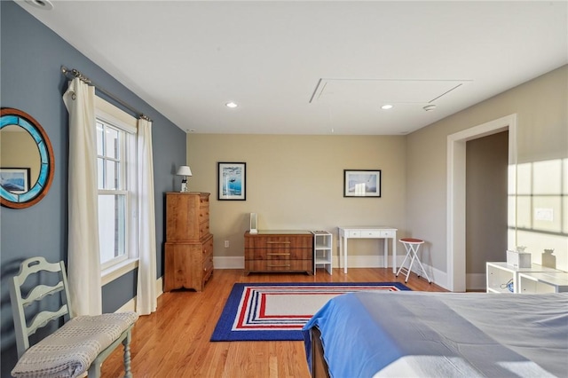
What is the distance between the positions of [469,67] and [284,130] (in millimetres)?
2948

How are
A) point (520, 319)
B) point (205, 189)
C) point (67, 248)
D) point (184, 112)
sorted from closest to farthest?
point (520, 319), point (67, 248), point (184, 112), point (205, 189)

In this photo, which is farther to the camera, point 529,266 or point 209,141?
point 209,141

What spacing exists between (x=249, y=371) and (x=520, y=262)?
2.59 meters

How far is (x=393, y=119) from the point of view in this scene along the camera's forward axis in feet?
13.5

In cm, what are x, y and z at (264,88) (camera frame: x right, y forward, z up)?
(-20, 287, 106)

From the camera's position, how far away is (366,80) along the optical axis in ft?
8.77

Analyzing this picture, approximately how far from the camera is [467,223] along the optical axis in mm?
4051

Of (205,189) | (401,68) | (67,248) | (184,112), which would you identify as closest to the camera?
(67,248)

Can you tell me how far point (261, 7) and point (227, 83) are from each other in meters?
1.21

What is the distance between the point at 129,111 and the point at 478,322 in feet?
11.3

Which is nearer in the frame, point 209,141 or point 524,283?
point 524,283

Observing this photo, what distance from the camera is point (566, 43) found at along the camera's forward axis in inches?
79.1

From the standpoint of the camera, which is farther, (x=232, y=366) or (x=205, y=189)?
(x=205, y=189)

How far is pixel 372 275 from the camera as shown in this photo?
184 inches

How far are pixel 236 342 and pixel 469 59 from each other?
10.4ft

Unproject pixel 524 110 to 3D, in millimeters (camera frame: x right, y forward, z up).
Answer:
(2390, 2725, 782)

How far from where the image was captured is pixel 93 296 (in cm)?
213

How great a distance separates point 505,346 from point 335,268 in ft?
13.6

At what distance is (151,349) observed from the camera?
2.42m

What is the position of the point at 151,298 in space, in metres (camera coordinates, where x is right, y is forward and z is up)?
(-1.53, 3.16, -1.27)

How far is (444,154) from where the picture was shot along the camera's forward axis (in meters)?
4.08

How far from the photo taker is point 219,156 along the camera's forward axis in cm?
509
